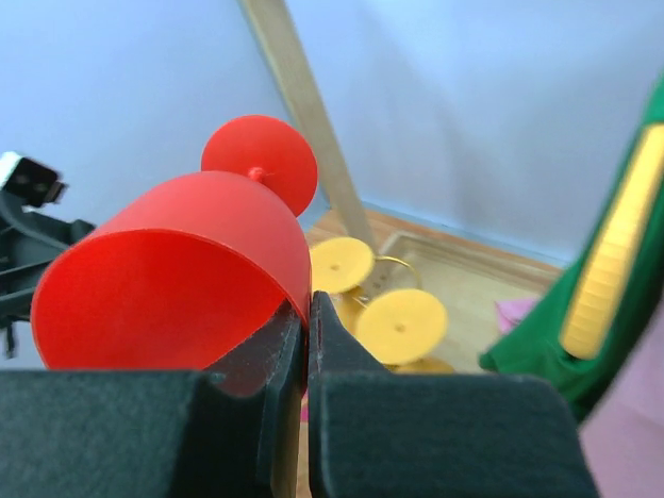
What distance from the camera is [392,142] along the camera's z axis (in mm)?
839

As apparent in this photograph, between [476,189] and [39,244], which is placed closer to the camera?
[39,244]

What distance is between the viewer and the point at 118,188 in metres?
0.753

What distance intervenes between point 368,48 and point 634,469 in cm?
67.1

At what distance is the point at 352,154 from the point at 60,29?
1.930ft

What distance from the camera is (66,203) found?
2.301 ft

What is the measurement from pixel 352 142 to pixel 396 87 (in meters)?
0.214

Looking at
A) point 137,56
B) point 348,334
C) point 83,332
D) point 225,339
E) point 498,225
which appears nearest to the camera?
point 348,334

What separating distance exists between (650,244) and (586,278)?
5.8 centimetres

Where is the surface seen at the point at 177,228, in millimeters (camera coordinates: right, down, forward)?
(-40, -5, 106)

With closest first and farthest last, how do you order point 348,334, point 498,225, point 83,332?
point 348,334, point 83,332, point 498,225

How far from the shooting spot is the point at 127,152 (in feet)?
2.438

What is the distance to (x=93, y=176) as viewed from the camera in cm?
71.6

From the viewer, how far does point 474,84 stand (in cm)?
62.5

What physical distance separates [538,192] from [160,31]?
70.7cm

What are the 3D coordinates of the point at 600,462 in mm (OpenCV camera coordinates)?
(210, 167, 324)

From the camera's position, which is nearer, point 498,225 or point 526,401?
point 526,401

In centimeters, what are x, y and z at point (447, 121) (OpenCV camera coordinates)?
(19.8, -21.8, 70.8)

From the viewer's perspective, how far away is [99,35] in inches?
25.91

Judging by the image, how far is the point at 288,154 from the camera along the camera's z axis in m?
0.257

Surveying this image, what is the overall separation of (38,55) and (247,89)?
1.222ft

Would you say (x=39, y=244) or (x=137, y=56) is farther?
(x=137, y=56)

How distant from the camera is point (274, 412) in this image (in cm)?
6.3
